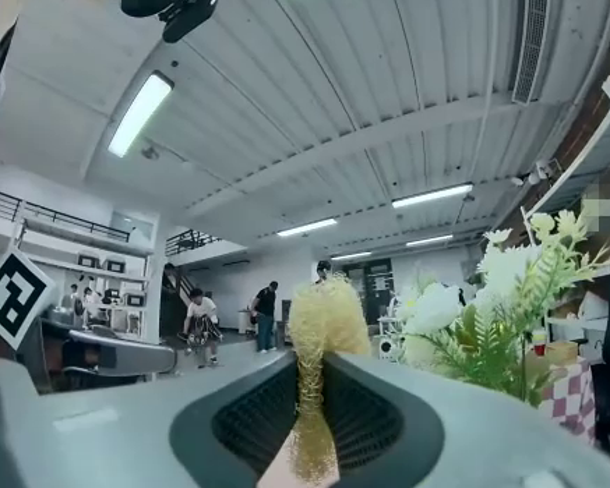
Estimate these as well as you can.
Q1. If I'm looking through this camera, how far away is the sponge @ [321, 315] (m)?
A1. 0.11 meters

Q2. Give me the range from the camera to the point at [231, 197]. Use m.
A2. 3.12 meters

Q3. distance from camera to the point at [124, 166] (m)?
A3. 2.36 meters

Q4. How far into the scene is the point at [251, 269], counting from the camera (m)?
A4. 5.36 meters

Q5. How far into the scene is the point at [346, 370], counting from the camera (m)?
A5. 0.08 meters

